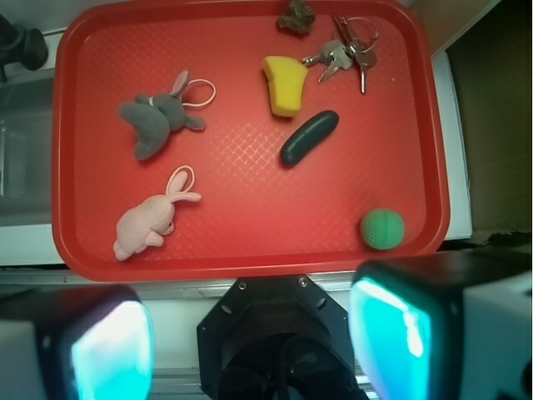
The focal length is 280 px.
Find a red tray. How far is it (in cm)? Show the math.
Position in the image: (251, 242)
Opposite edges: (53, 143), (440, 130)
Size in the image = sqrt((440 - 53)^2 + (143 - 130)^2) = 387 px
Physical size: about 39.7 cm
Distance from the camera = focal length * physical size / size in the image = 280 * 39.7 / 387 = 28.7 cm
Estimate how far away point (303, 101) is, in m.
0.287
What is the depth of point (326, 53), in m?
0.282
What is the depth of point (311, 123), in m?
0.267
